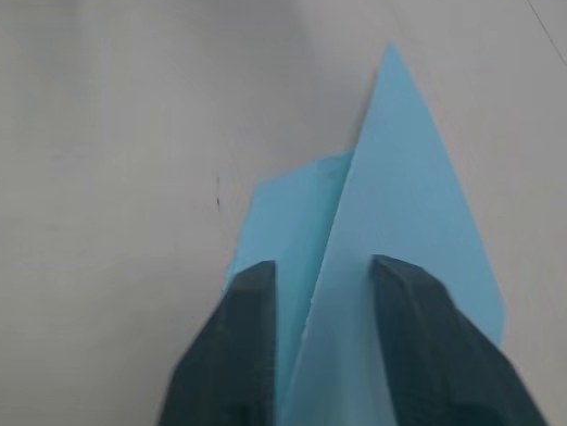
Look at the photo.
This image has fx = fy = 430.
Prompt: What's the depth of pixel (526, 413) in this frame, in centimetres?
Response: ~6.0cm

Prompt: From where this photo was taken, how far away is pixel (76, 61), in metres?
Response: ~0.134m

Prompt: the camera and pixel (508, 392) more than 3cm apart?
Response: yep

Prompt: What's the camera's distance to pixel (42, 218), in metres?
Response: ~0.109m

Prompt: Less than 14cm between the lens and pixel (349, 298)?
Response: yep

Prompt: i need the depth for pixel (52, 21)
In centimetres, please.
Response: ~13.7cm

